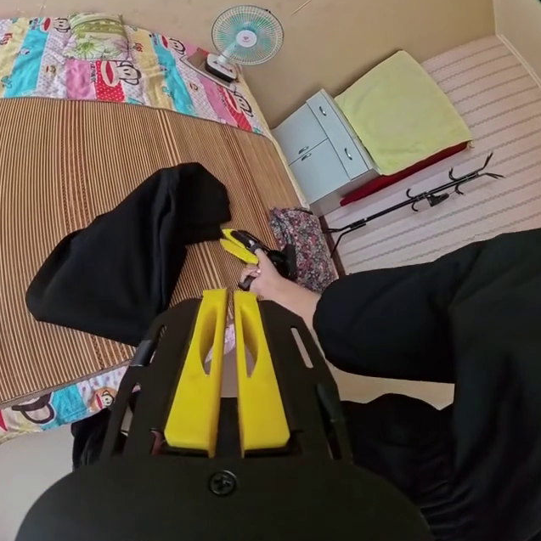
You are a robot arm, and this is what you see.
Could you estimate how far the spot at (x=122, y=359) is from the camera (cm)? About 43.6 cm from the camera.
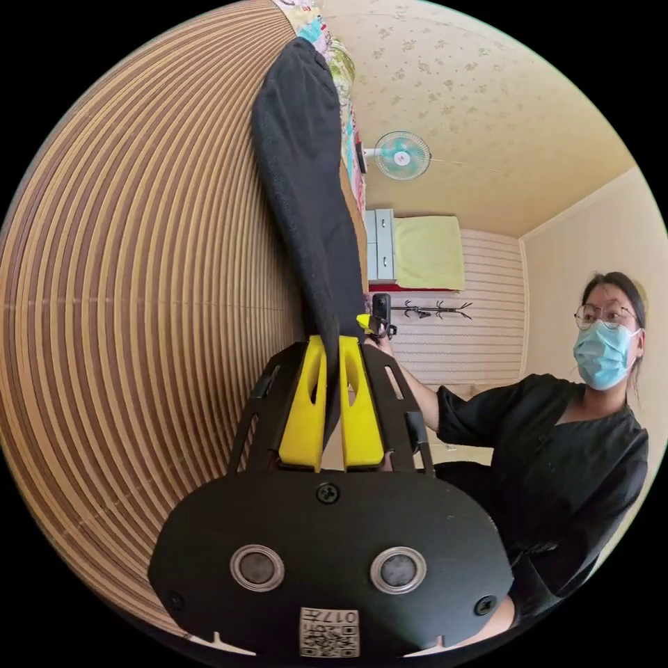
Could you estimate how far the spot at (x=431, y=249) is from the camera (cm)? About 217.7 cm from the camera.
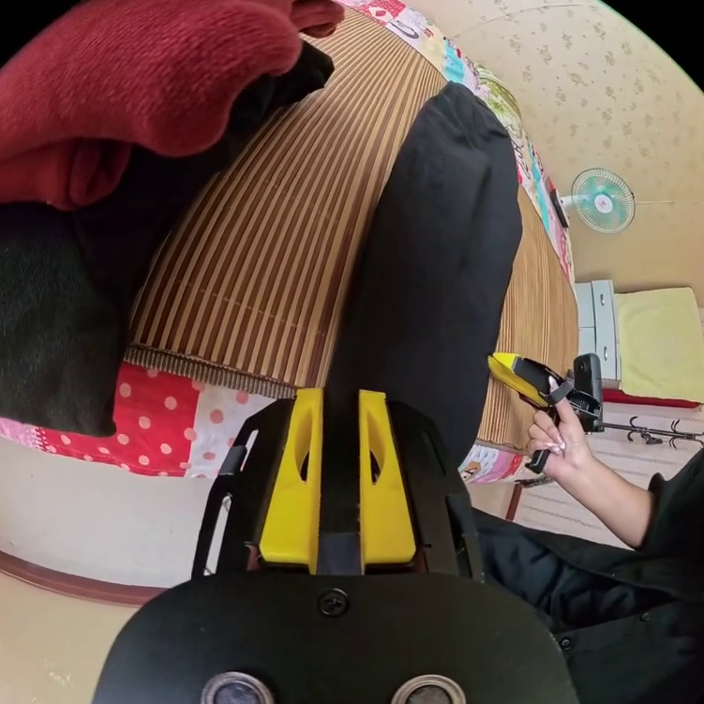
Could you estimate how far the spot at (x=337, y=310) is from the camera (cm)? About 24.8 cm from the camera.
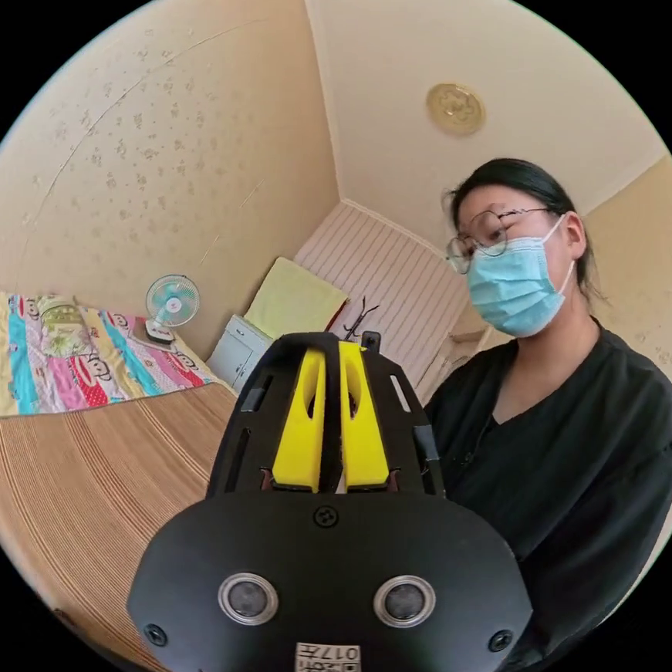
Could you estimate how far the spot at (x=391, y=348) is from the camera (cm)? About 275.7 cm from the camera.
